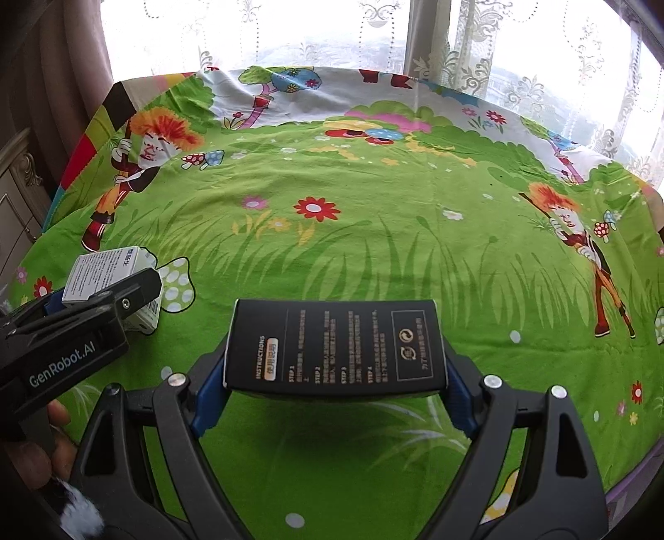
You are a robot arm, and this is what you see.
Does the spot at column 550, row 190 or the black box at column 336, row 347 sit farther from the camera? spot at column 550, row 190
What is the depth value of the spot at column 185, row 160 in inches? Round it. 11
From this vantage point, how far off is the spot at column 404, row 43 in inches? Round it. 14
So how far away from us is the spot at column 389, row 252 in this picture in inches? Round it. 7
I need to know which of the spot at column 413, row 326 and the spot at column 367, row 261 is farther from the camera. spot at column 367, row 261
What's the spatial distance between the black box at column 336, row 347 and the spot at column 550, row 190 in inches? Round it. 16
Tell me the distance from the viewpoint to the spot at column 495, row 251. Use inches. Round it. 8
